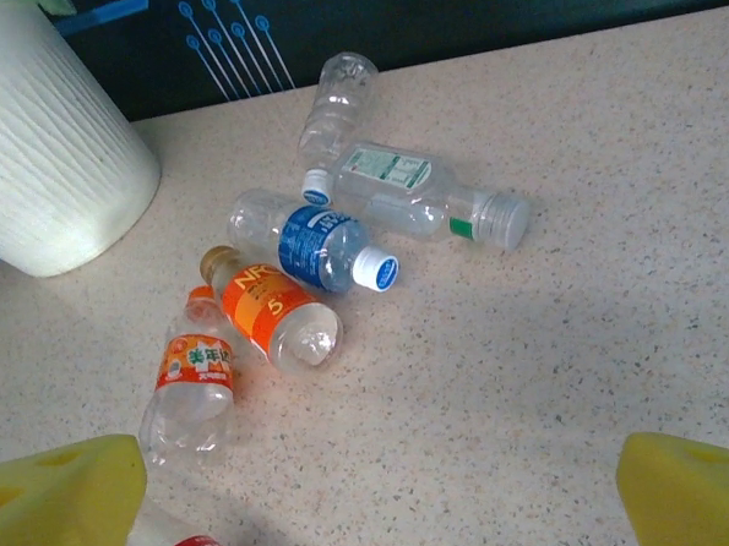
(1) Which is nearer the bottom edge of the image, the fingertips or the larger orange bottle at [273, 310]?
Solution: The fingertips are closer to the bottom edge than the larger orange bottle at [273, 310].
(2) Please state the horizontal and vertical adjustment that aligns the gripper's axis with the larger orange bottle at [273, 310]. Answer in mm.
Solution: To center the larger orange bottle at [273, 310] on the tool axis, the gripper moves 70 mm to the left and 94 mm down.
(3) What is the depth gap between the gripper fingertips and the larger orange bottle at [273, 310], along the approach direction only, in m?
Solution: Roughly 0.222 m.
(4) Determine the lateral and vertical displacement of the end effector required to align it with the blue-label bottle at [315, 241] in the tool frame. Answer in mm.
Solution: To line the gripper up with the blue-label bottle at [315, 241] in its own frame, it should move 45 mm to the left and 62 mm down.
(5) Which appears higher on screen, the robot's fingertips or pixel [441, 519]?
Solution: In the frame, the robot's fingertips appear higher than pixel [441, 519].
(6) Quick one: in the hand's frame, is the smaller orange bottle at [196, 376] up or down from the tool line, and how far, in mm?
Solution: The up/down move of the end effector in its own frame that lines it up with the smaller orange bottle at [196, 376] is 140 mm down.
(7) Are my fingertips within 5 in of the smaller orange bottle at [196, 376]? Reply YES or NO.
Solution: NO
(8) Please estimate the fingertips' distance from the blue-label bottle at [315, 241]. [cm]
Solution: My estimate: 28.0 cm.
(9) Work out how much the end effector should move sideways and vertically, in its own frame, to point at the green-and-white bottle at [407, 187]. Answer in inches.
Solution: The gripper should go 1.0 in to the right and 1.0 in down.
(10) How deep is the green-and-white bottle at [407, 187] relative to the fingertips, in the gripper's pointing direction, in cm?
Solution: Looks like 29.1 cm.
